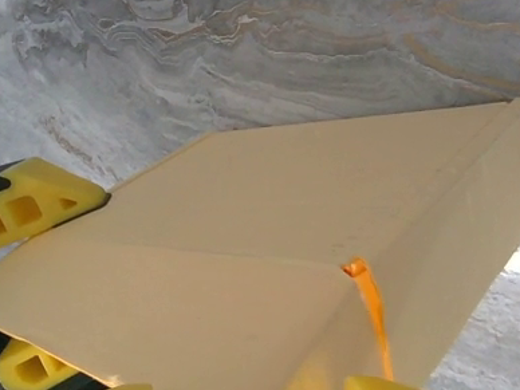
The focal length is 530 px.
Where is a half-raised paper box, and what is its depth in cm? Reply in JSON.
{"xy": [205, 288], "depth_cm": 12.1}
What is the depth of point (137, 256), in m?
0.151
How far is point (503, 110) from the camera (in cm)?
15.9
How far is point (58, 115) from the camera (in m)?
0.386
